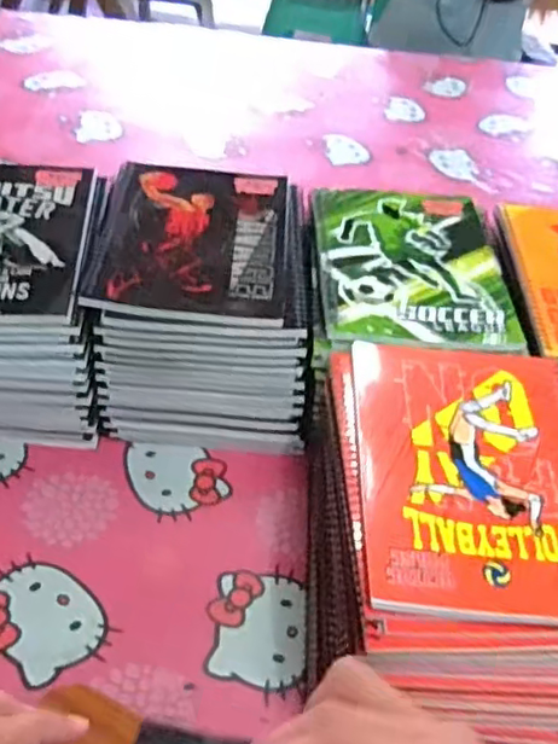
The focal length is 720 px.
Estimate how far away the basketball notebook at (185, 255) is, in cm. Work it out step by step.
Opposite edges: (83, 275), (291, 275)
Real size ≈ 17.0 cm
Apparent size = 291 - 83 = 208 px
Distance = focal length × real size / apparent size = 720 × 17.0 / 208 = 58.8 cm
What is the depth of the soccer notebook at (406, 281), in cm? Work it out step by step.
Opposite edges: (315, 268), (502, 269)
Real size ≈ 15.5 cm
Apparent size = √((502 - 315)² + (269 - 268)²) = 187 px
Distance = focal length × real size / apparent size = 720 × 15.5 / 187 = 59.7 cm
